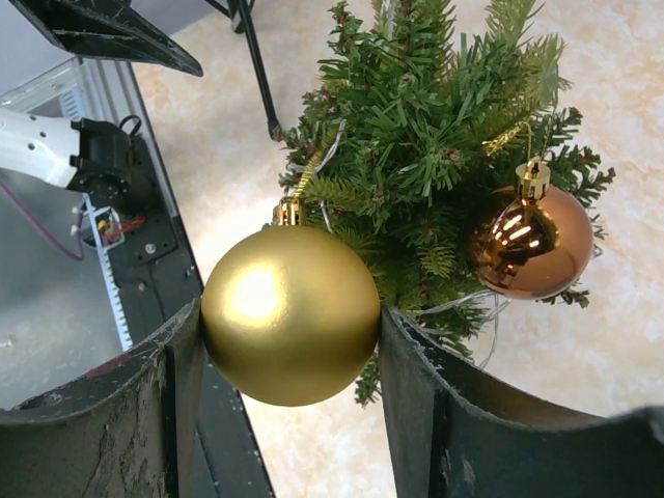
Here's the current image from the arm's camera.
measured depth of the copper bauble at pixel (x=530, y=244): 16 centimetres.
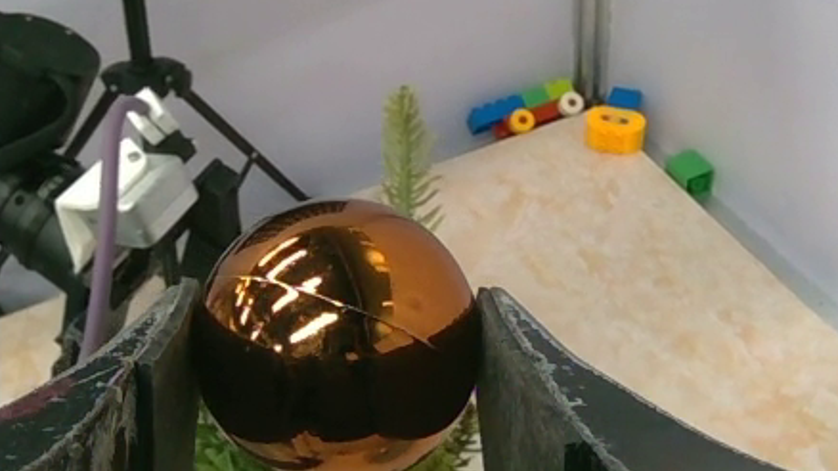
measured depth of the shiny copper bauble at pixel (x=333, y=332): 12 centimetres.
